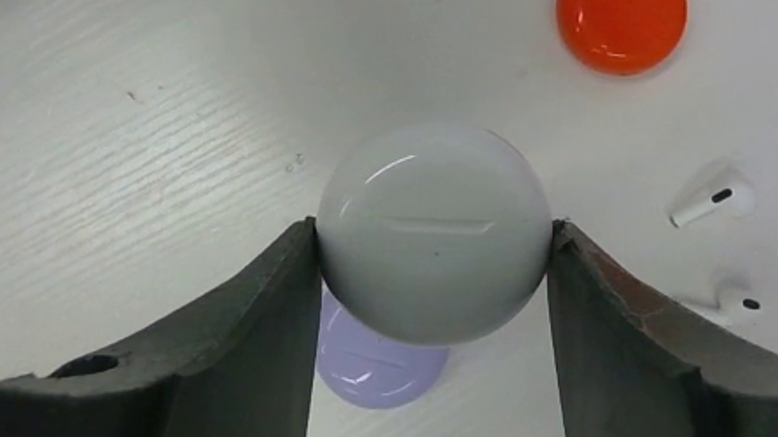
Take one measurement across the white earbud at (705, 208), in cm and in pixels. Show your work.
True size ~ 3.1 cm
Opposite edges: (674, 224), (750, 186)
Apparent size = sqrt((750 - 674)**2 + (224 - 186)**2) = 85 px
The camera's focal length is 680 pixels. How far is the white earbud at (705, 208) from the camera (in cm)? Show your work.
Depth = focal length * true size / apparent size = 680 * 3.1 / 85 = 24.8 cm
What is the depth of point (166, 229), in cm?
24.9
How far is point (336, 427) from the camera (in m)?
0.25
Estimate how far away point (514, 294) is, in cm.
13.5
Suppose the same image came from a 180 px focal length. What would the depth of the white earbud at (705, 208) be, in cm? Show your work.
Depth = focal length * true size / apparent size = 180 * 3.1 / 85 = 6.6 cm
